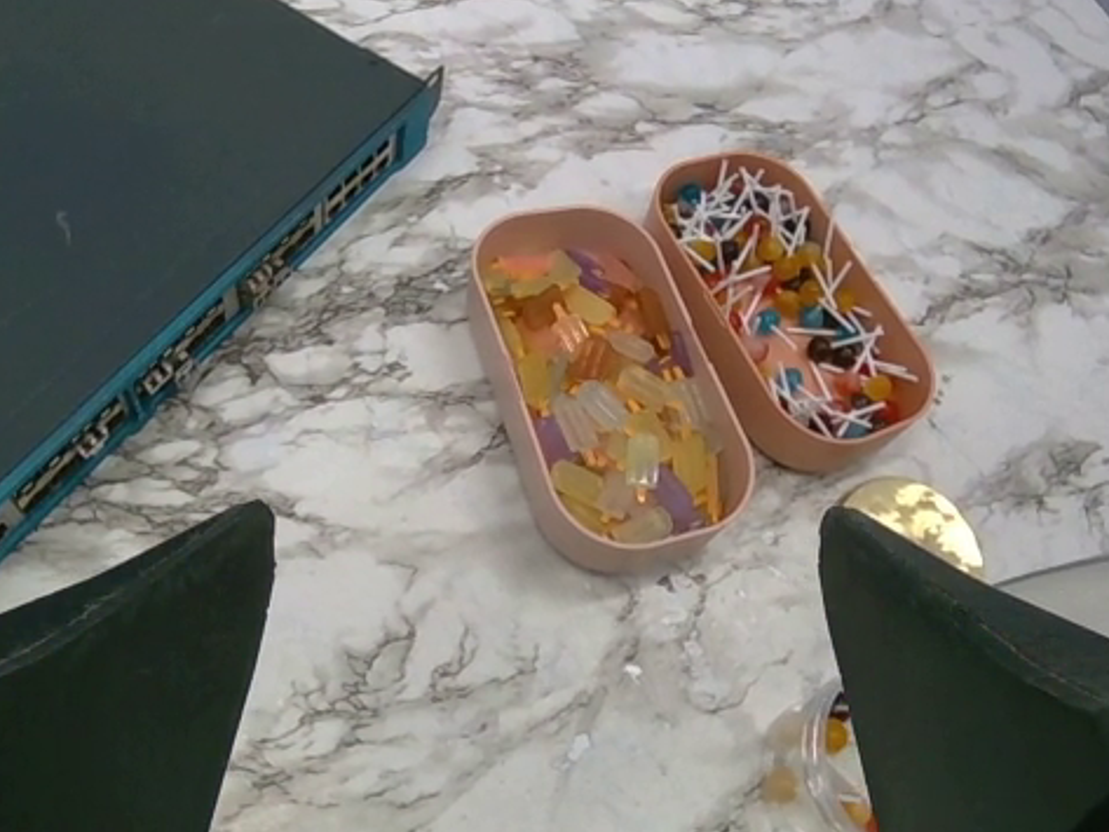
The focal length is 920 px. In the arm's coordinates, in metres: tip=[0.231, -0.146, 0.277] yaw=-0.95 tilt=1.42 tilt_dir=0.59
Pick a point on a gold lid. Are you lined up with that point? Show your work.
Gold lid: at (910, 507)
Where the gripper would land if lowered straight down: (430, 791)
Error right in the picture ≈ 0.237 m
Error up in the picture ≈ 0.145 m
Picture right, in the arm's axes = (cos(yaw), sin(yaw)) = (cos(-0.95), sin(-0.95)) = (0.582, -0.813)
Picture up, in the arm's axes = (-sin(yaw), cos(yaw)) = (0.813, 0.582)
Move = error right * picture right + error up * picture up = 0.237 * (0.582, -0.813) + 0.145 * (0.813, 0.582) = (0.256, -0.108) m
Target = tip + move = (0.231, -0.146) + (0.256, -0.108) = (0.487, -0.254) m
Length of the move = sqrt(0.256^2 + (-0.108)^2) = 0.278 m
Lined up (within 0.02 m)? 0.278 >= 0.02, so no
